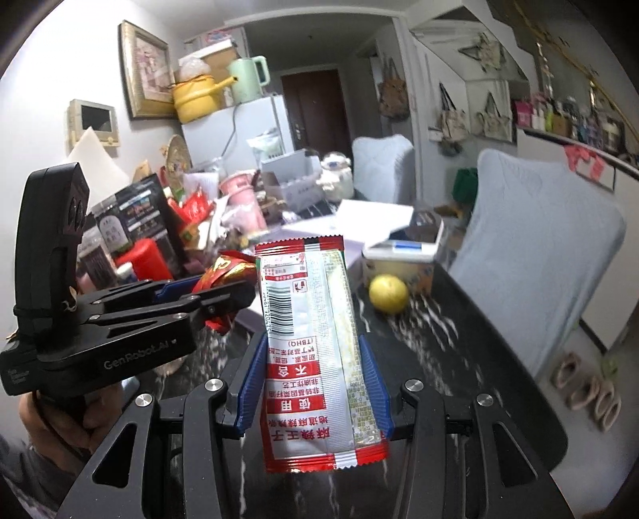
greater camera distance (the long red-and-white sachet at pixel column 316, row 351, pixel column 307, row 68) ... pixel column 307, row 68
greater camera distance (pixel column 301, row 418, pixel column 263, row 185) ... pixel column 263, row 185
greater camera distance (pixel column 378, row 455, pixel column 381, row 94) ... pixel column 381, row 94
